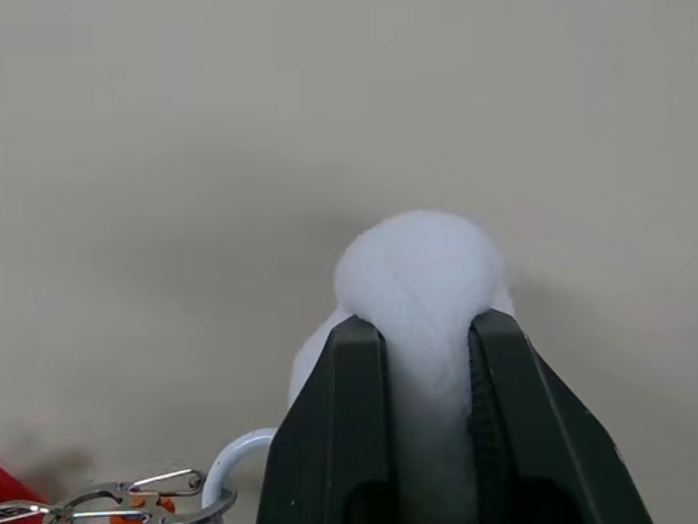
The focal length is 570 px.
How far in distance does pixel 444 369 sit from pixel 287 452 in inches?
0.93

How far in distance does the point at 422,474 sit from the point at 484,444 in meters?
0.010

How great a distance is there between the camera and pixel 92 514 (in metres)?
0.115

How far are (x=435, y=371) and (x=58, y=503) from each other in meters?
0.097

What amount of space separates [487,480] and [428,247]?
36 mm

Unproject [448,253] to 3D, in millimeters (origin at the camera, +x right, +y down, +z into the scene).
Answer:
(15, -1, 87)

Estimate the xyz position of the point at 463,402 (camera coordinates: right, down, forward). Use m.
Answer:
(0.015, 0.018, 0.074)

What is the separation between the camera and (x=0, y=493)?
0.401 ft

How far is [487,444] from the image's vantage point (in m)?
0.065

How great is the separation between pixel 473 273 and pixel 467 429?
0.93 inches

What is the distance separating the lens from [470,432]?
7.3 centimetres

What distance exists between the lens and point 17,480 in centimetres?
12.8

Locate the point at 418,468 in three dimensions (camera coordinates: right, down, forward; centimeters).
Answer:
(0.9, 2.6, 7.2)

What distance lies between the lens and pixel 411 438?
7.3 cm

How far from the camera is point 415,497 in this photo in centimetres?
7.1

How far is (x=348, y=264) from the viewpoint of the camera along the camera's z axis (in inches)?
3.64

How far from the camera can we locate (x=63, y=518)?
0.381 ft
